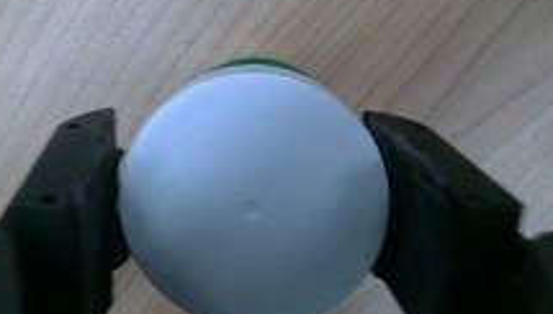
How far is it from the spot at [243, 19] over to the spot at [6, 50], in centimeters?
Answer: 5.8 centimeters
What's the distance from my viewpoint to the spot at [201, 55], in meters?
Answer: 0.130 meters
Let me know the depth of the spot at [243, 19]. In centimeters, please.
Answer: 12.8 centimeters
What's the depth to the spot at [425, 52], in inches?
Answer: 5.2 inches
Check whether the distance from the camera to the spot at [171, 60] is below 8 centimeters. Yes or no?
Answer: no
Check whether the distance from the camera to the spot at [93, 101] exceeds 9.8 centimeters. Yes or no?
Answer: yes
